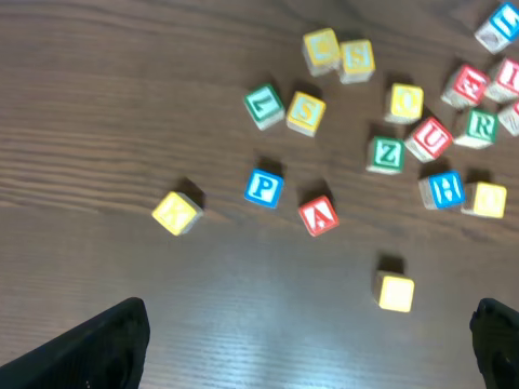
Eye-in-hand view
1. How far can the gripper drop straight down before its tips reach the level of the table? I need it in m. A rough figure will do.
0.27
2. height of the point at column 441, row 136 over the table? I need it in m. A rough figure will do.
0.03
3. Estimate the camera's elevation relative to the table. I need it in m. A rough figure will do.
0.37
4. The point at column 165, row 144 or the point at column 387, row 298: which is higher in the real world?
point at column 387, row 298
